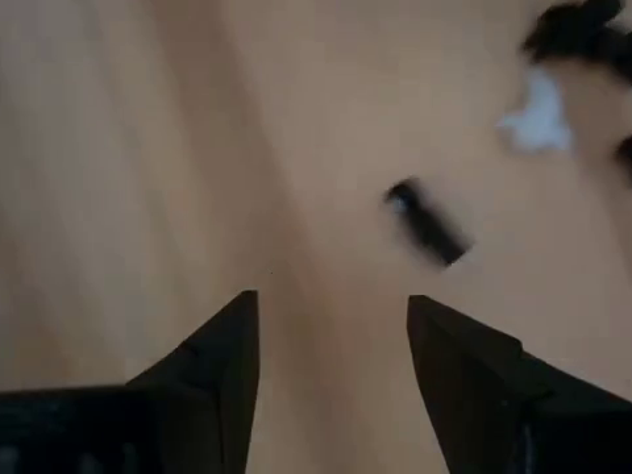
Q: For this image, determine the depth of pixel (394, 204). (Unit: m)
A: 0.160 meters
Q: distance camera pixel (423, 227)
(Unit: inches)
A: 6.2 inches
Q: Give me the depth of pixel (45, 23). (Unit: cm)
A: 16.3 centimeters
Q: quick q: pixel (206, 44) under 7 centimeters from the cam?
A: no
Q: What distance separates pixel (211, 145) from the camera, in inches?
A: 6.3 inches
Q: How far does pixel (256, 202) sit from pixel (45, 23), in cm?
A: 10.7 centimeters
